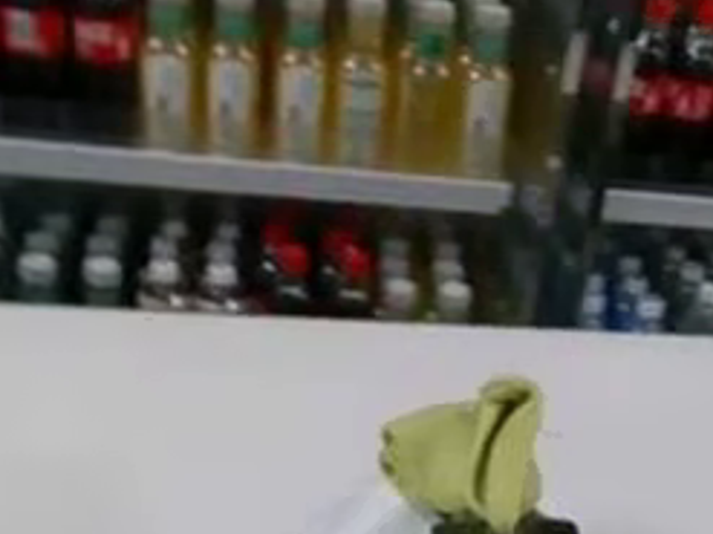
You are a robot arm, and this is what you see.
How far into the scene is the point at (59,264), counting from the camera? Use cm. No need to be exact. Spell it out.
One hundred nineteen centimetres.
What distance separates the point at (535,108) from the point at (41,4)? Use cm. No need to be exact. Spell it out.
Fifty-four centimetres.
Measure the point at (24,226) to the point at (342,88), straight line. Use cm. No need to be exact. Spell it out.
Forty-six centimetres.
Is the point at (342,88) nearer than 240 centimetres to the camera or not?
Yes.
